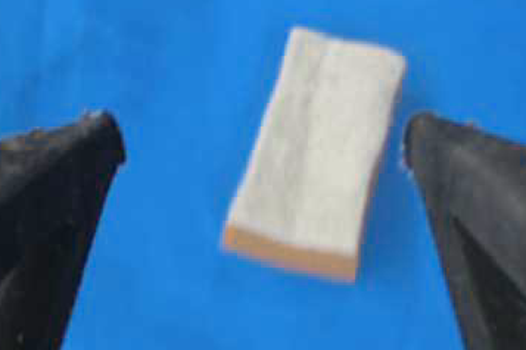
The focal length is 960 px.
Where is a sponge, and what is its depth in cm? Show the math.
Location: (317, 150)
Opposite edges: (285, 268), (340, 39)
Size in pixels = sqrt((340 - 285)^2 + (268 - 39)^2) = 236 px
Actual size: about 11.1 cm
Depth = focal length * actual size / size in pixels = 960 * 11.1 / 236 = 45.2 cm
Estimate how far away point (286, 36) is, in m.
0.48
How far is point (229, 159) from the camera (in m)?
0.44
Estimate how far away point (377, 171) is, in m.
0.43
